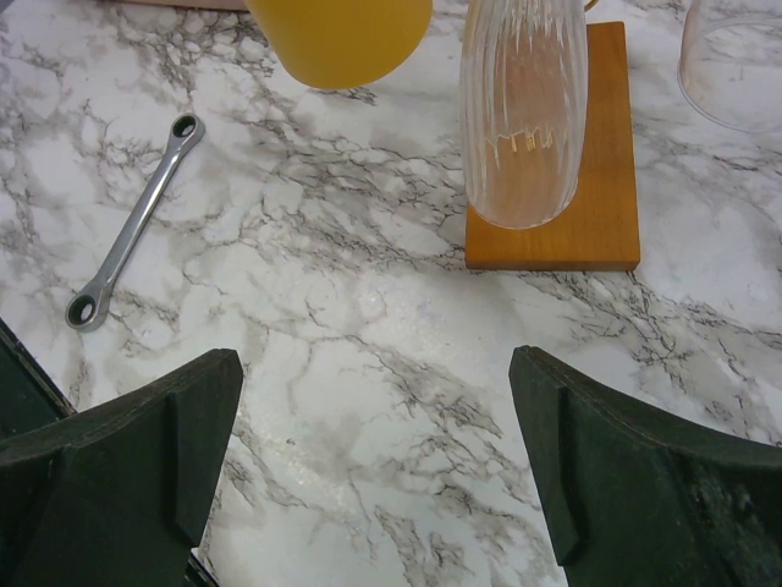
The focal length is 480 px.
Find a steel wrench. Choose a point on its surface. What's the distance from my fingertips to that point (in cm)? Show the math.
Where the fingertips would meet: pixel (374, 359), depth ≈ 14.9 cm
Steel wrench: pixel (88, 308), depth ≈ 43.9 cm
Ahead = object depth - fingertip depth = 43.9 - 14.9 = 29.0 cm
Right of the fingertips ≈ -27.6 cm
Down from the fingertips ≈ -0.8 cm
Distance = sqrt(ahead^2 + right^2 + down^2) = sqrt(29.0^2 + (-27.6)^2 + (-0.8)^2) = 40.0 cm
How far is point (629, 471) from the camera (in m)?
0.08
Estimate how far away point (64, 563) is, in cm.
7.1
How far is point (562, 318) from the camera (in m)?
0.34
